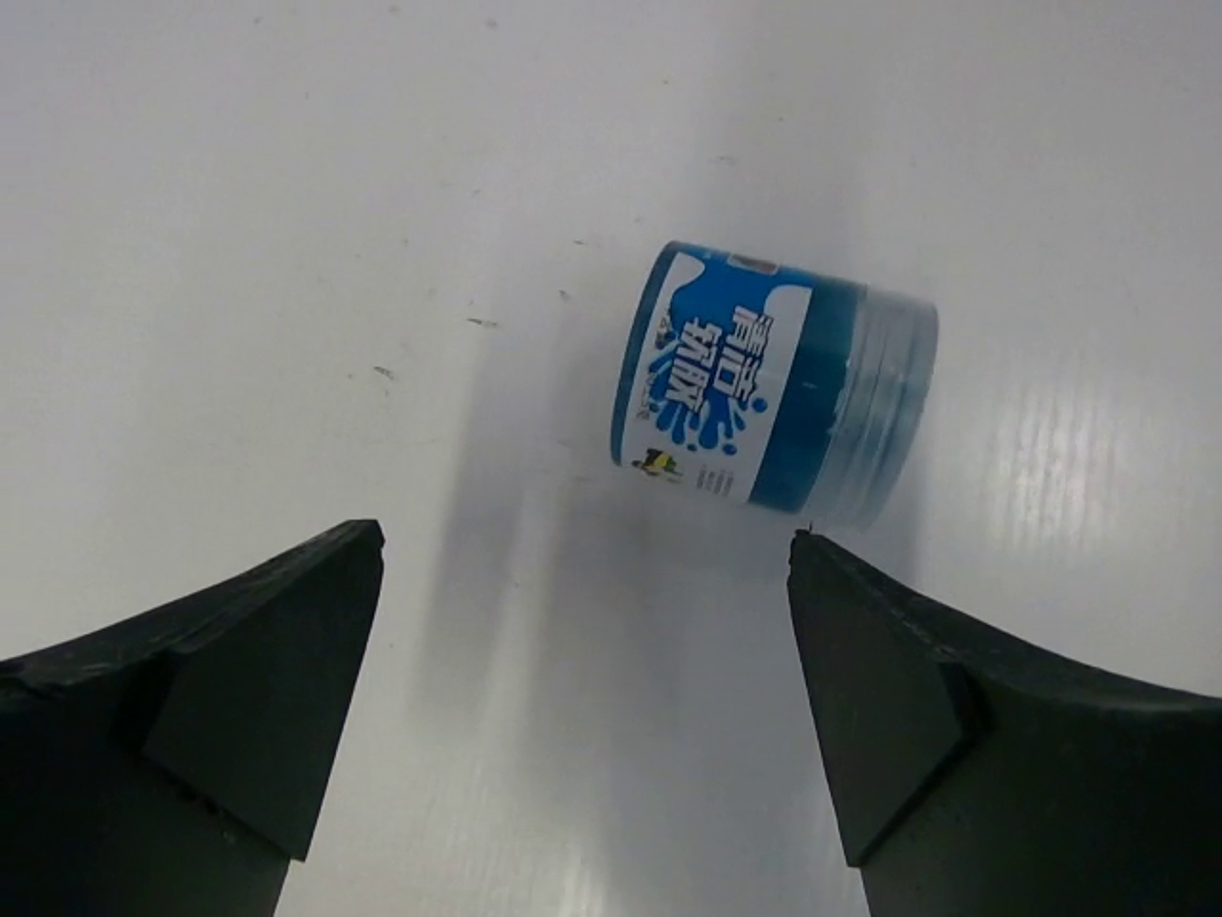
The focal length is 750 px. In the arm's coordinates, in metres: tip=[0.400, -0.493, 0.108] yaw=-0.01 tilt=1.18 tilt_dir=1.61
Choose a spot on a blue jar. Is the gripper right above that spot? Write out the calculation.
Blue jar: pixel (774, 383)
Where the gripper would land: (620, 597)
Error right in the image ≈ 0.041 m
Error up in the image ≈ 0.041 m
Image right, in the arm's axes = (cos(yaw), sin(yaw)) = (cos(-0.01), sin(-0.01)) = (1.000, -0.010)
Image up, in the arm's axes = (-sin(yaw), cos(yaw)) = (0.010, 1.000)
Move = error right × image right + error up × image up = 0.041 × (1.000, -0.010) + 0.041 × (0.010, 1.000) = (0.041, 0.041) m
Goal = tip + move = (0.400, -0.493) + (0.041, 0.041) = (0.441, -0.452) m
Length of the move = √(0.041² + 0.041²) = 0.058 m
Lined up (within 0.02 m)? 0.058 ≥ 0.02, so no
